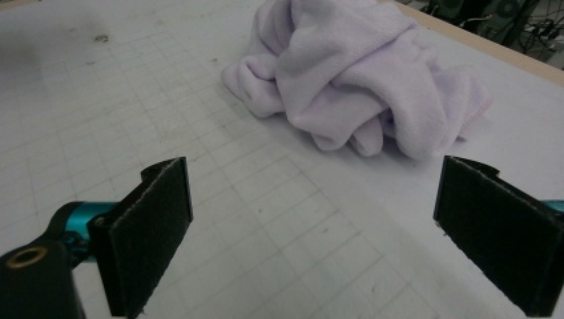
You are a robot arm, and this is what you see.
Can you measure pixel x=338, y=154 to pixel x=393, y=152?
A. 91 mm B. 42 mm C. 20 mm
B.
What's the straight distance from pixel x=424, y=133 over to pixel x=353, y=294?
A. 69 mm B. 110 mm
B.
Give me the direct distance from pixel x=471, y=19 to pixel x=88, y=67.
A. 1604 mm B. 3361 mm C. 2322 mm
A.
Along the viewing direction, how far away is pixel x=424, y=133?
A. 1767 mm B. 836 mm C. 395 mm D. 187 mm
D.
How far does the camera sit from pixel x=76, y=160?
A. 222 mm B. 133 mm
A.
